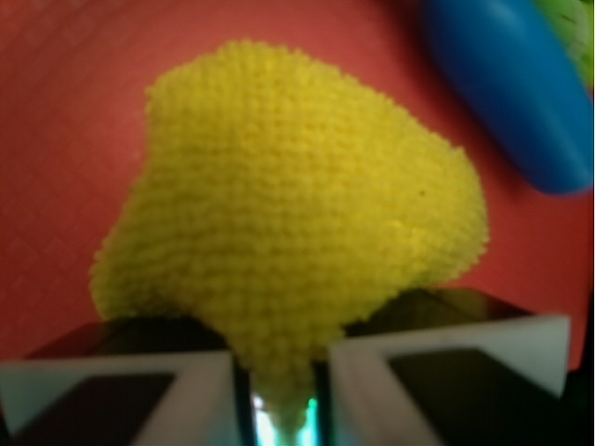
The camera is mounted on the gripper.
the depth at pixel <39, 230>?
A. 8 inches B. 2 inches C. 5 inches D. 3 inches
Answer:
D. 3 inches
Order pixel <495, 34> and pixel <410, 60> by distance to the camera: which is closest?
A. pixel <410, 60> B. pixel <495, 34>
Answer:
B. pixel <495, 34>
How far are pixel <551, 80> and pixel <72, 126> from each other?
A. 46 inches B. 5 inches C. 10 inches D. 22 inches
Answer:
B. 5 inches
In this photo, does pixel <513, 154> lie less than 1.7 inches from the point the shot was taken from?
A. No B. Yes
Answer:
A. No
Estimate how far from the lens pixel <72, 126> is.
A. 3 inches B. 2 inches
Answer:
A. 3 inches
